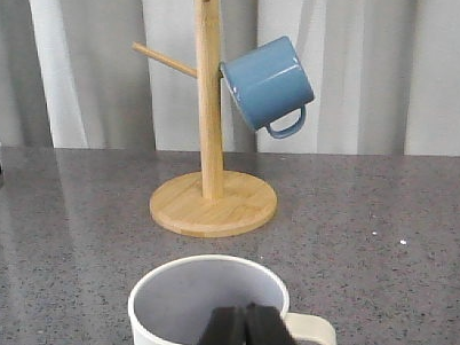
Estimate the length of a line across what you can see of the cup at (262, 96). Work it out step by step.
Physical size ≈ 6.9 cm
Opposite edges: (238, 107), (306, 77)
Apparent size = √((306 − 238)² + (107 − 77)²) = 74 px
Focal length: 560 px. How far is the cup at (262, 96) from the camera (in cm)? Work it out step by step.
Distance from the camera = focal length × physical size ÷ apparent size = 560 × 6.9 ÷ 74 = 52.2 cm
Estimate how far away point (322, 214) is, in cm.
57.2
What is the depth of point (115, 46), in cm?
69.1
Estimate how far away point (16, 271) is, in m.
0.491
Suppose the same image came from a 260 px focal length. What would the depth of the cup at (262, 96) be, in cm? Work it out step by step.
Distance from the camera = focal length × physical size ÷ apparent size = 260 × 6.9 ÷ 74 = 24.2 cm
